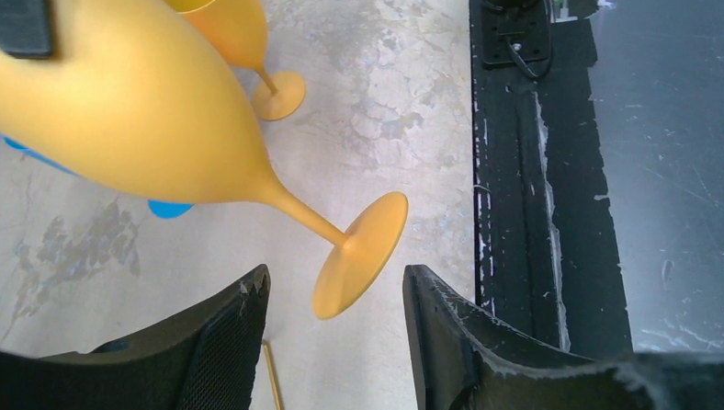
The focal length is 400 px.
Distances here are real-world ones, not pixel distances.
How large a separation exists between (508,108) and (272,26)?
35.1 centimetres

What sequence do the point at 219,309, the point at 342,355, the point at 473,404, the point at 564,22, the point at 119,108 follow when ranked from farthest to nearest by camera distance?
the point at 564,22
the point at 342,355
the point at 119,108
the point at 219,309
the point at 473,404

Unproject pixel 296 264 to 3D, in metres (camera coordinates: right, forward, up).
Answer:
(-0.066, 0.397, -0.059)

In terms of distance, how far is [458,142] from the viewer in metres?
0.41

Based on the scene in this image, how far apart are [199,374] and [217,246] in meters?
0.37

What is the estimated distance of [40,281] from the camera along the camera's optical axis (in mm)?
472

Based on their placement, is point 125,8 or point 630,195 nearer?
point 125,8

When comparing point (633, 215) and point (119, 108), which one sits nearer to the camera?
point (119, 108)

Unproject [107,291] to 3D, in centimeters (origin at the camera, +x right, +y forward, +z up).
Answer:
(-28.6, 44.0, -9.7)

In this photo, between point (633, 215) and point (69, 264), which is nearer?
point (633, 215)

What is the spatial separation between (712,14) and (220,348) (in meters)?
0.53

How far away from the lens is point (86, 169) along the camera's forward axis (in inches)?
5.96

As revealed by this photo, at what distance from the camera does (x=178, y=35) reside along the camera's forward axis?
0.15 metres

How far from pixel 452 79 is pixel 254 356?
15.45 inches

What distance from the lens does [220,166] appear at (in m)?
0.16

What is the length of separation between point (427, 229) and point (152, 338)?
316 millimetres

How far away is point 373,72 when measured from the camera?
0.47 meters

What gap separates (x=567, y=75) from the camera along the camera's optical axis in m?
0.40

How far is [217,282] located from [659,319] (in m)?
0.39

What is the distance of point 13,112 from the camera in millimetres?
137

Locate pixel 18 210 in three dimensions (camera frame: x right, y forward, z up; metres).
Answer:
(-0.465, 0.532, -0.008)

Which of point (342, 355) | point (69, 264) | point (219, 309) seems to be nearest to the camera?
point (219, 309)

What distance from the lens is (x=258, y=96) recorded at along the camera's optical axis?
0.50 meters
